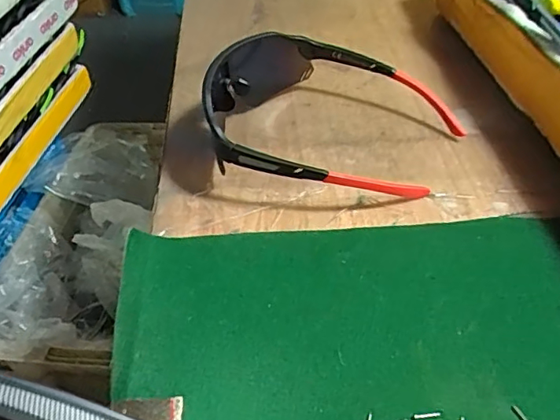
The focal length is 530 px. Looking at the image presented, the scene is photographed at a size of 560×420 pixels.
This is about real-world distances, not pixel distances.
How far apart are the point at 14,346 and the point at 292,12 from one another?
65.5 cm

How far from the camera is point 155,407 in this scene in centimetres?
24.3

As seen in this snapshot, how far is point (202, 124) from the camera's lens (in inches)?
16.14

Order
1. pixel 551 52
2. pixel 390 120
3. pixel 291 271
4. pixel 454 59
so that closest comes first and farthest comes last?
pixel 291 271
pixel 551 52
pixel 390 120
pixel 454 59

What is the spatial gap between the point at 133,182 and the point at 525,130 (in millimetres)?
826

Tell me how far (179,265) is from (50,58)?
853mm

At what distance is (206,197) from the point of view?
0.359 metres

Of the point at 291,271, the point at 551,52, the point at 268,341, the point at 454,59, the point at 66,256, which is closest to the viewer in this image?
the point at 268,341

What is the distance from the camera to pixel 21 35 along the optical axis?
33.53 inches

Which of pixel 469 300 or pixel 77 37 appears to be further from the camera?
pixel 77 37

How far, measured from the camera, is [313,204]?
1.145 ft

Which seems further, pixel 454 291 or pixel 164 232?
pixel 164 232

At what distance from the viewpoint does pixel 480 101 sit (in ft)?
1.390

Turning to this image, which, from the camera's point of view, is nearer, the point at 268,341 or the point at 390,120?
the point at 268,341

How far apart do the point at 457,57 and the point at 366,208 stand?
0.225 metres

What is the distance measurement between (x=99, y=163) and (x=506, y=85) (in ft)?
2.707

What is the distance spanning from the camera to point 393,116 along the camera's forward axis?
41.6 cm

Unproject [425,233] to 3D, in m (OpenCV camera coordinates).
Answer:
(0.089, 0.015, 0.324)

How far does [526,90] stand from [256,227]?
23.0 cm

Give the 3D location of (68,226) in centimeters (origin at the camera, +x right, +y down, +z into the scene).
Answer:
(-40.2, 3.1, 100.7)

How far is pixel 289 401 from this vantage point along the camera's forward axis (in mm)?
247

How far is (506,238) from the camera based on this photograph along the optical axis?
31.8cm

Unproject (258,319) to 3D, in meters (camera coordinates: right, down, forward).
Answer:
(-0.011, 0.058, 0.280)
